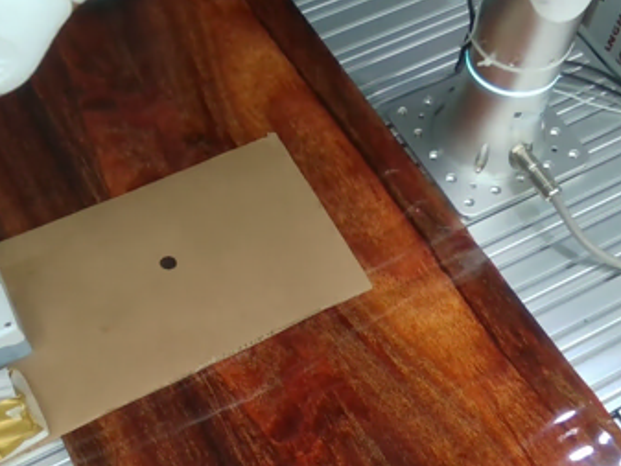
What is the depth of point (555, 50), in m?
1.02
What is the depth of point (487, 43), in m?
1.04
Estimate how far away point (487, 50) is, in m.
1.04
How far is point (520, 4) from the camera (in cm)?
96.3
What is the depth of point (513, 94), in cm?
108.1
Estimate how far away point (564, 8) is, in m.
0.96
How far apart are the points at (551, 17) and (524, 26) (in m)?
0.03
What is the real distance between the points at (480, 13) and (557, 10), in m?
0.11
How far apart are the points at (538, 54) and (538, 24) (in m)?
0.05
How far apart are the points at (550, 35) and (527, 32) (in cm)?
2.8
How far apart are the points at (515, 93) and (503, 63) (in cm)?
5.2
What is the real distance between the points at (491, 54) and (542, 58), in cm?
6.2
